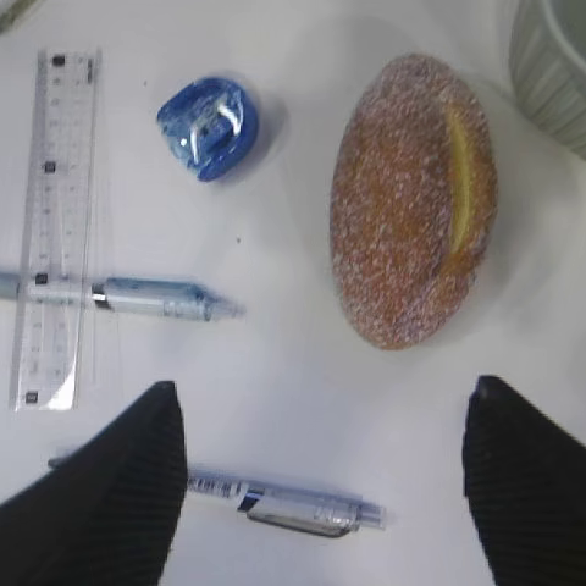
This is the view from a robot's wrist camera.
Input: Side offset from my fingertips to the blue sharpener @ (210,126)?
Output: left by 4.3 cm
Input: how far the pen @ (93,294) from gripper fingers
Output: 17.9 cm
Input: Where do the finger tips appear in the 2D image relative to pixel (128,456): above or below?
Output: above
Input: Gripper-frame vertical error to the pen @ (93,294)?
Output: down by 4.8 cm
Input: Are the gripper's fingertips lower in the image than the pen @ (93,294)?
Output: yes
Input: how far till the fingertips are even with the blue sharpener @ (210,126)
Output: 16.0 cm
